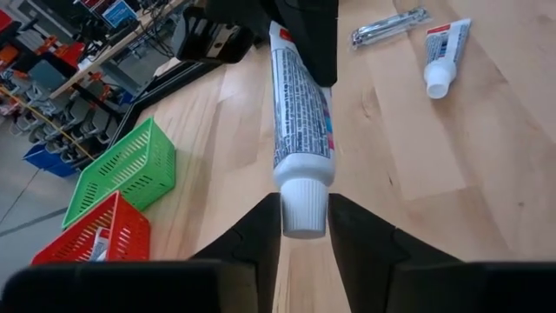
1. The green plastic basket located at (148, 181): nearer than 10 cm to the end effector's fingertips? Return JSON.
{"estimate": false}
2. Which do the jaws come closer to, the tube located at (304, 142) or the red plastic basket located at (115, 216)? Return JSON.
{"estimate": "tube"}
